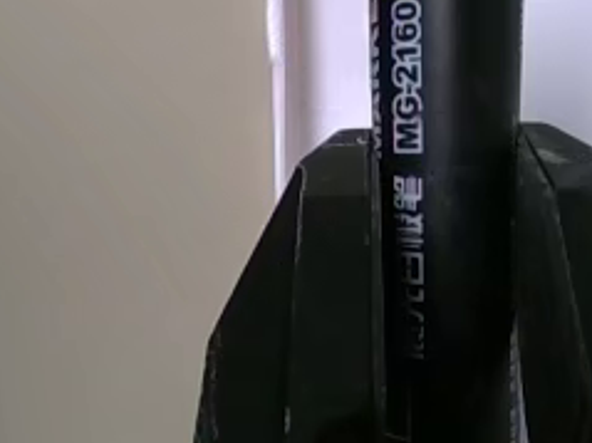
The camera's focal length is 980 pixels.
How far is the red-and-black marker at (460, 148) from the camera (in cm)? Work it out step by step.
Real size: about 1.6 cm
Endpoints: (375, 148), (513, 148)
Apparent size = 513 - 375 = 138 px
Distance = focal length * real size / apparent size = 980 * 1.6 / 138 = 11.4 cm
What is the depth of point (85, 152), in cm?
20.3
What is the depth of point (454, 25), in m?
0.11
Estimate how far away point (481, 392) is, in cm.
11.2
